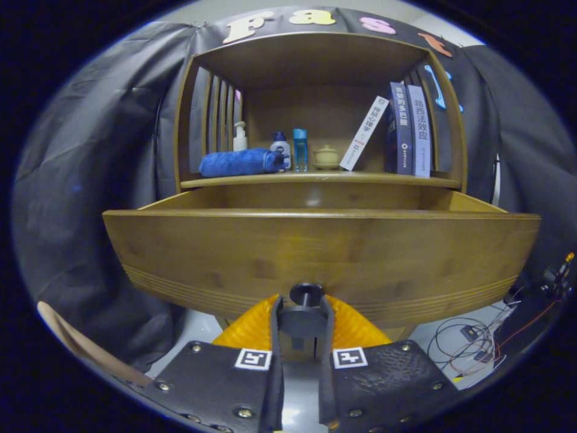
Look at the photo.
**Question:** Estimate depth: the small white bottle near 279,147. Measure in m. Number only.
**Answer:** 0.547

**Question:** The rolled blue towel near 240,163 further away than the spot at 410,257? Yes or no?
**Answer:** Yes.

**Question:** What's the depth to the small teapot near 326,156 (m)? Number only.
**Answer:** 0.498

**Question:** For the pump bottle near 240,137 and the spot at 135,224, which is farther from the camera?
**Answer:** pump bottle near 240,137

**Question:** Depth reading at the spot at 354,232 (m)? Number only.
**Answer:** 0.133

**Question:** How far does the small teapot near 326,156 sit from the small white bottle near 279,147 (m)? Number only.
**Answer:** 0.145

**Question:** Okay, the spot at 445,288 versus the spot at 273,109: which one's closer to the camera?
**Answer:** spot at 445,288

